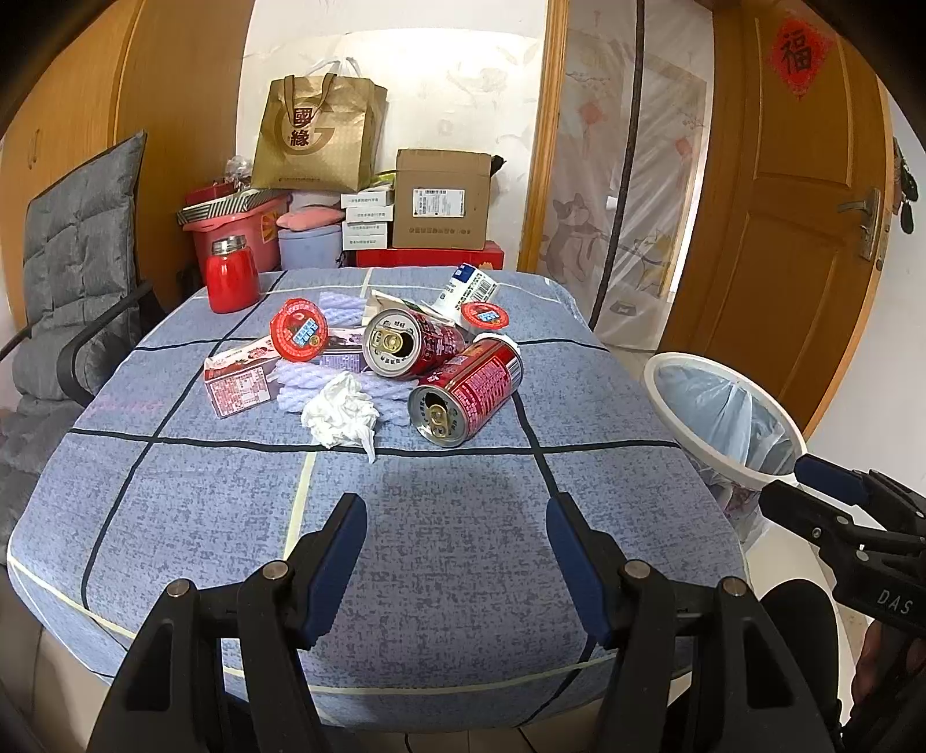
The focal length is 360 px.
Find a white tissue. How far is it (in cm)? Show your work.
Location: (342, 414)
Edges: (321, 390), (373, 460)
Apparent size = sqrt((373 - 321)^2 + (460 - 390)^2) = 87 px
True size ≈ 5.7 cm
Distance from the camera = focal length * true size / apparent size = 360 * 5.7 / 87 = 23.6 cm
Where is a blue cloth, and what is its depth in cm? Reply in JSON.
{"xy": [458, 628], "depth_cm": 14.6}
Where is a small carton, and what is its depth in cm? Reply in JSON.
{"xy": [236, 375], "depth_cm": 24.0}
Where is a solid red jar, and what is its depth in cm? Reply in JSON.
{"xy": [232, 283], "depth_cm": 40.1}
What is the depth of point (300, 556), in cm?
8.0
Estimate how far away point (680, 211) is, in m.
1.164
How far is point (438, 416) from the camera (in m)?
0.239
